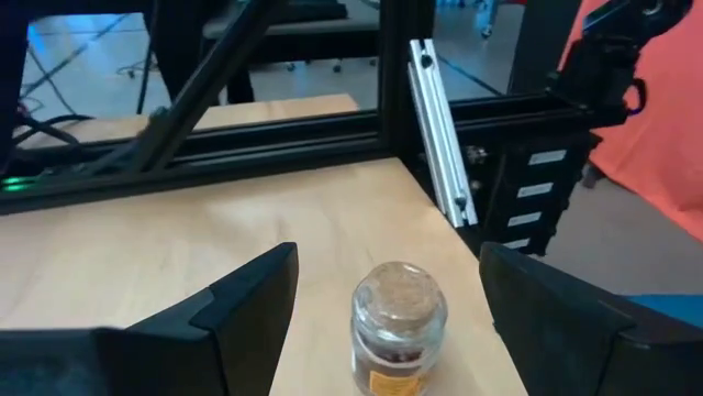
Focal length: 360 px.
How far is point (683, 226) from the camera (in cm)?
145.9
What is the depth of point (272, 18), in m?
0.25
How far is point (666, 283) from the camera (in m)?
1.20
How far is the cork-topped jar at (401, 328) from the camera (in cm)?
14.1
